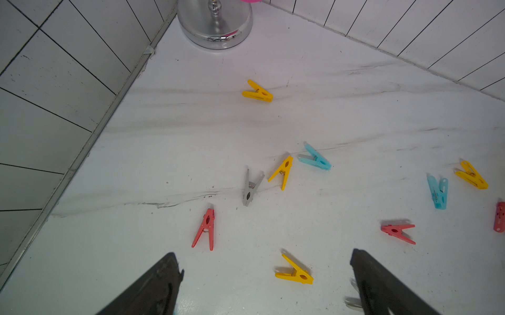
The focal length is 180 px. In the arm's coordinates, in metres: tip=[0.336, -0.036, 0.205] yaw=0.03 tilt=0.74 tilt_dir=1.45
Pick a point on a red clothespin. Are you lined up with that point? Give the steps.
Red clothespin: at (207, 223)
Going straight down, the gripper lands at: (243, 224)
Offset right in the image ≈ -0.054 m
Offset up in the image ≈ 0.003 m
Image right, in the arm's axes = (cos(yaw), sin(yaw)) = (cos(0.03), sin(0.03)) = (1.000, 0.030)
Image up, in the arm's axes = (-sin(yaw), cos(yaw)) = (-0.030, 1.000)
Move = offset right · image right + offset up · image up = -0.054 · (1.000, 0.030) + 0.003 · (-0.030, 1.000) = (-0.054, 0.001) m
Goal = tip + move = (0.336, -0.036) + (-0.054, 0.001) = (0.282, -0.035) m
Length of the move = √((-0.054)² + 0.001²) = 0.054 m
Lined up (within 0.02 m)? 0.054 ≥ 0.02, so no
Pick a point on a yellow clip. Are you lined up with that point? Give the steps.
Yellow clip: at (262, 95)
Going straight down, the gripper lands at: (243, 224)
Offset right in the image ≈ 0.030 m
Offset up in the image ≈ 0.210 m
Image right, in the arm's axes = (cos(yaw), sin(yaw)) = (cos(0.03), sin(0.03)) = (1.000, 0.030)
Image up, in the arm's axes = (-sin(yaw), cos(yaw)) = (-0.030, 1.000)
Move = offset right · image right + offset up · image up = 0.030 · (1.000, 0.030) + 0.210 · (-0.030, 1.000) = (0.024, 0.211) m
Goal = tip + move = (0.336, -0.036) + (0.024, 0.211) = (0.360, 0.175) m
Length of the move = √(0.024² + 0.211²) = 0.212 m
Lined up (within 0.02 m)? 0.212 ≥ 0.02, so no
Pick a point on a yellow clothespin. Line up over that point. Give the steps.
Yellow clothespin: at (300, 276)
Going straight down, the gripper lands at: (243, 224)
Offset right in the image ≈ 0.087 m
Offset up in the image ≈ -0.071 m
Image right, in the arm's axes = (cos(yaw), sin(yaw)) = (cos(0.03), sin(0.03)) = (1.000, 0.030)
Image up, in the arm's axes = (-sin(yaw), cos(yaw)) = (-0.030, 1.000)
Move = offset right · image right + offset up · image up = 0.087 · (1.000, 0.030) + (-0.071) · (-0.030, 1.000) = (0.089, -0.068) m
Goal = tip + move = (0.336, -0.036) + (0.089, -0.068) = (0.425, -0.104) m
Length of the move = √(0.089² + (-0.068)²) = 0.112 m
Lined up before the move (within 0.02 m)? 0.112 ≥ 0.02, so no
